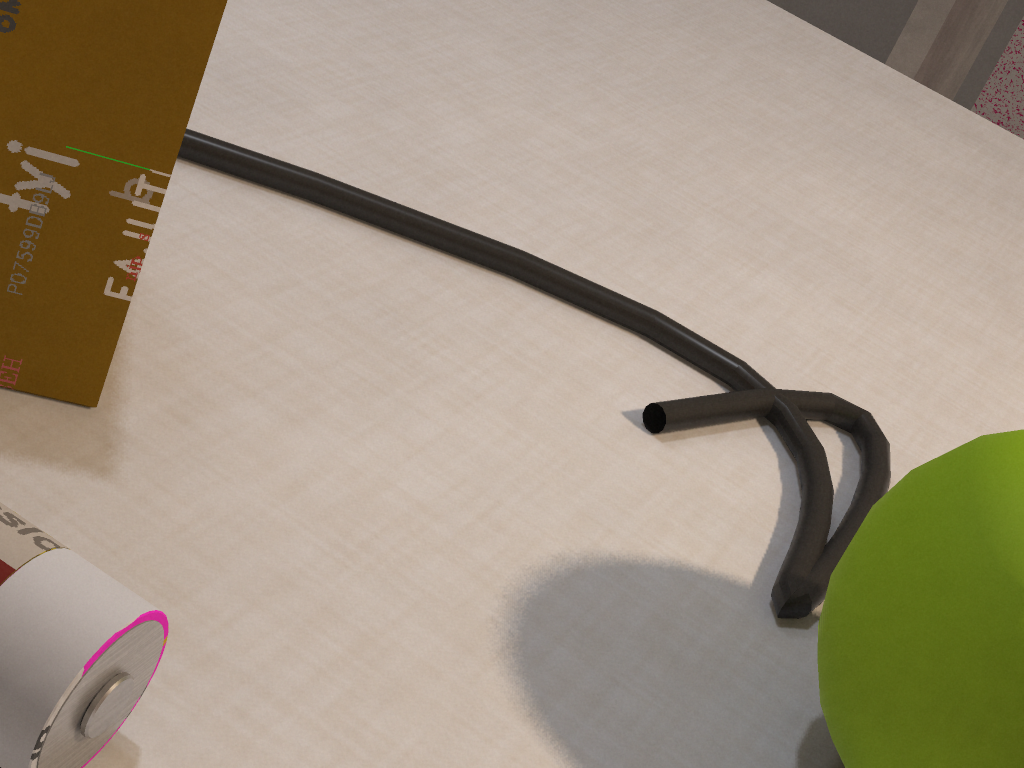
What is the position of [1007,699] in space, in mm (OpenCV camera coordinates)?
(67, 43, 231)

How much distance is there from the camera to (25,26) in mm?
246

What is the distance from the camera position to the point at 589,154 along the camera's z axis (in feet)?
1.550

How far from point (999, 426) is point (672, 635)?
163 millimetres

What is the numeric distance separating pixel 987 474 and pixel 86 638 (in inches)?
5.10

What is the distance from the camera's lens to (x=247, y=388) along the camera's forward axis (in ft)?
1.009

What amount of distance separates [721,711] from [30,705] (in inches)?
4.84

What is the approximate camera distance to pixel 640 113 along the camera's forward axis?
0.518 metres

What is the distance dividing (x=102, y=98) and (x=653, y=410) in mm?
143

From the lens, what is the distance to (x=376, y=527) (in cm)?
28.7

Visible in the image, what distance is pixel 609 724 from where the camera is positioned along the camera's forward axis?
10.51 inches

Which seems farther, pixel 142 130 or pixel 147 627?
pixel 142 130

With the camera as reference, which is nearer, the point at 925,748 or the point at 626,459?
the point at 925,748

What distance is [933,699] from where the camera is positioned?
0.780 feet

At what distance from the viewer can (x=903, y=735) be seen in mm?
242

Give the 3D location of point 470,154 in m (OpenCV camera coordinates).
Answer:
(-0.011, -0.059, 0.439)

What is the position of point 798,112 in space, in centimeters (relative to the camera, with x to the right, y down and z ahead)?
(9.7, -9.2, 58.3)

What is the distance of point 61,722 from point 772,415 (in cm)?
20.6

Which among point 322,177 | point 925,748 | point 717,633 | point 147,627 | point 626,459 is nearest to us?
point 147,627

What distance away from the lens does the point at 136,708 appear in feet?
0.758

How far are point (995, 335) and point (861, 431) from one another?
0.373 feet

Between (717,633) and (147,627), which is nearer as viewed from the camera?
(147,627)

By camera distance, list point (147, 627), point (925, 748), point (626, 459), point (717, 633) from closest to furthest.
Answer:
point (147, 627) → point (925, 748) → point (717, 633) → point (626, 459)
